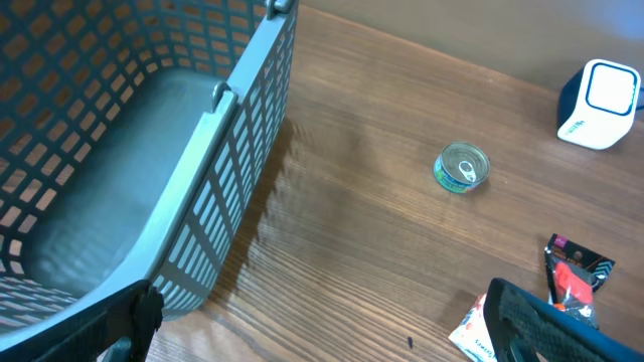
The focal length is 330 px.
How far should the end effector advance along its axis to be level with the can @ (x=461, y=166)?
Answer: about 0.377 m
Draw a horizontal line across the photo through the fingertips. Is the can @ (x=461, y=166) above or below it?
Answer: above
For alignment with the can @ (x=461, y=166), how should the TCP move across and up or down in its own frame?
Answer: right 0.207 m and down 0.122 m
